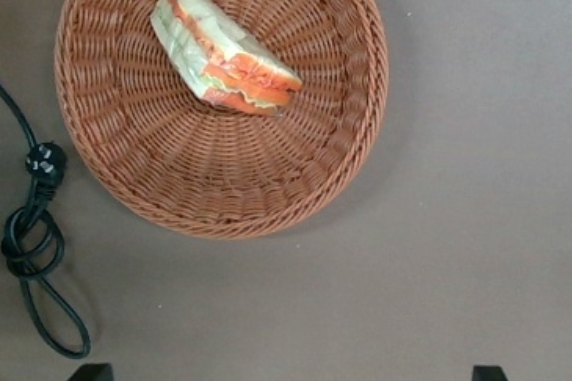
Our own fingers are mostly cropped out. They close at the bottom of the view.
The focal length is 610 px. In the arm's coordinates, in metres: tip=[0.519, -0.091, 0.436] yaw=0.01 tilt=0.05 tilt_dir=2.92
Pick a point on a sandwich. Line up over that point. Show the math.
Sandwich: pixel (224, 66)
Spot straight below the gripper: (347, 174)
Error right in the image ~ -0.088 m
Error up in the image ~ 0.093 m
Image right, in the arm's axes = (cos(yaw), sin(yaw)) = (cos(0.01), sin(0.01)) = (1.000, 0.010)
Image up, in the arm's axes = (-sin(yaw), cos(yaw)) = (-0.010, 1.000)
Move = error right * image right + error up * image up = -0.088 * (1.000, 0.010) + 0.093 * (-0.010, 1.000) = (-0.089, 0.092) m
New position = tip + move = (0.519, -0.091) + (-0.089, 0.092) = (0.430, 0.001) m
Distance to move = sqrt((-0.089)**2 + 0.092**2) = 0.128 m
Lined up already (within 0.02 m)? 0.128 >= 0.02, so no
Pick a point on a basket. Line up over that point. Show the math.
Basket: pixel (204, 171)
Spot straight below the gripper: (347, 174)
Error right in the image ~ -0.139 m
Error up in the image ~ -0.003 m
Image right, in the arm's axes = (cos(yaw), sin(yaw)) = (cos(0.01), sin(0.01)) = (1.000, 0.010)
Image up, in the arm's axes = (-sin(yaw), cos(yaw)) = (-0.010, 1.000)
Move = error right * image right + error up * image up = -0.139 * (1.000, 0.010) + (-0.003) * (-0.010, 1.000) = (-0.139, -0.004) m
New position = tip + move = (0.519, -0.091) + (-0.139, -0.004) = (0.380, -0.095) m
Distance to move = sqrt((-0.139)**2 + (-0.004)**2) = 0.139 m
Lined up already (within 0.02 m)? 0.139 >= 0.02, so no
